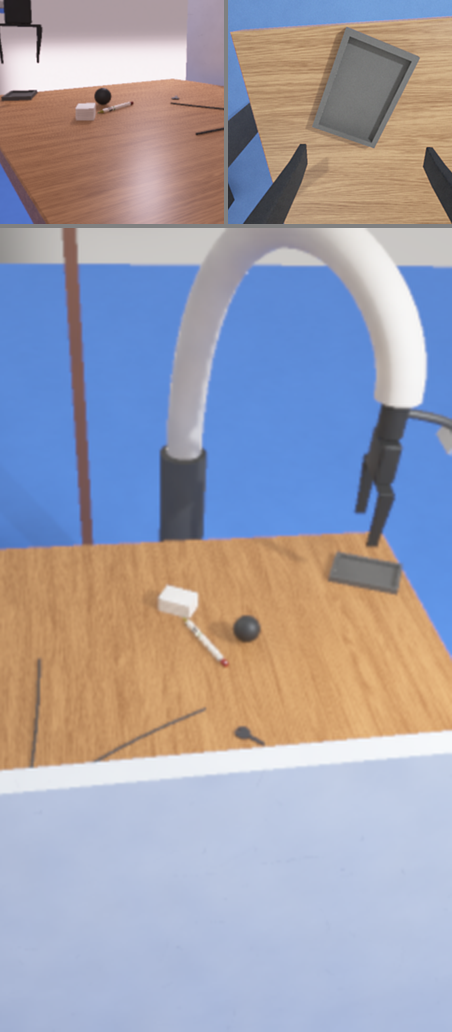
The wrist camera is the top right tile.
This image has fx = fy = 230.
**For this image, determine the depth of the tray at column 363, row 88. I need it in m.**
0.234 meters

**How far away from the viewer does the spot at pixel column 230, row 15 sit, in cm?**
102.3 centimeters

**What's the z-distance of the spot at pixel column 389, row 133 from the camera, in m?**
0.257 meters

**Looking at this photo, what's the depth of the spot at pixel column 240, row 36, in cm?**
22.8 centimeters

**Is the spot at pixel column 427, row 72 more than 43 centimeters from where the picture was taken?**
no

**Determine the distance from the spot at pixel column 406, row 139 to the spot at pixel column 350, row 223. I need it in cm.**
15.8 centimeters

